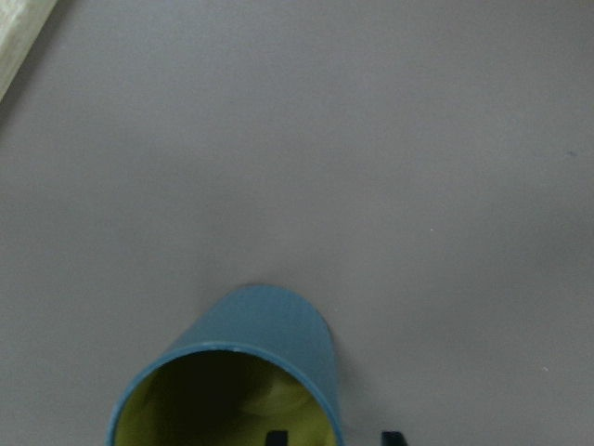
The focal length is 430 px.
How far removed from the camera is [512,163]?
0.221 meters

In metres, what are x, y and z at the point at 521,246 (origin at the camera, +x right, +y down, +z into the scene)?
(0.116, 0.013, 0.224)

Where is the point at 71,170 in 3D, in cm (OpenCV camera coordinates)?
(-12.4, -2.8, 23.5)

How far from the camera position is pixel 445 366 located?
23.2cm

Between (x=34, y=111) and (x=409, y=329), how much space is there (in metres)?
0.236

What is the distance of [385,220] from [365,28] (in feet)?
0.326

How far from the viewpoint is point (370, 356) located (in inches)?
9.21

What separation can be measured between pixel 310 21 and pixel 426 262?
0.139 metres

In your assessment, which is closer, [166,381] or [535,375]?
[166,381]

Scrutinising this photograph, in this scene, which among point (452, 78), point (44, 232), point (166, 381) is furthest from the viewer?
point (44, 232)

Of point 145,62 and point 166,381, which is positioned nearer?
point 166,381

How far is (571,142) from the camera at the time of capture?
0.218m

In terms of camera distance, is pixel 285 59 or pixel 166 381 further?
pixel 285 59

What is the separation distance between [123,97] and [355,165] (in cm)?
12.9

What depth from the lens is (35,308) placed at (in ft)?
0.797

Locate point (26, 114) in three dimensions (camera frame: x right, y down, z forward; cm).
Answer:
(-14.8, -5.8, 23.4)

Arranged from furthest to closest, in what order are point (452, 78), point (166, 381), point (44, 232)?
1. point (44, 232)
2. point (452, 78)
3. point (166, 381)

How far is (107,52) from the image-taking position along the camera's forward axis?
0.749 ft

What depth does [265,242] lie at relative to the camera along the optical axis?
232mm

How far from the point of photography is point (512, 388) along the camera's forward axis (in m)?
0.231

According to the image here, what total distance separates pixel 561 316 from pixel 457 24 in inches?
6.33

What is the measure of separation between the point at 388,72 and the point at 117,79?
0.470 feet

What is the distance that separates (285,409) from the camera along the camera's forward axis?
22.4 centimetres
